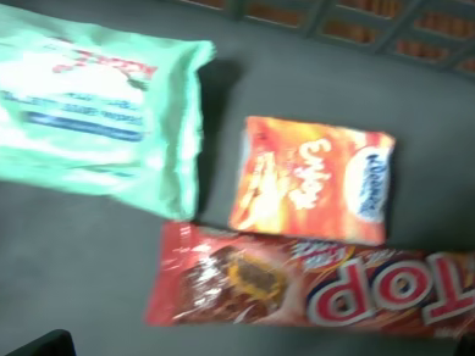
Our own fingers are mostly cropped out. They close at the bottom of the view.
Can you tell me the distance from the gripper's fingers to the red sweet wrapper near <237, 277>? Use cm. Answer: roughly 10 centimeters
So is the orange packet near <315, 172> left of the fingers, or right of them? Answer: right
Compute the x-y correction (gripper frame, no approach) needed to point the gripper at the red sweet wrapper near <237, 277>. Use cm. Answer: left by 1 centimeter, down by 4 centimeters
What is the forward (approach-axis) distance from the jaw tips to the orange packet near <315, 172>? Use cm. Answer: roughly 10 centimeters
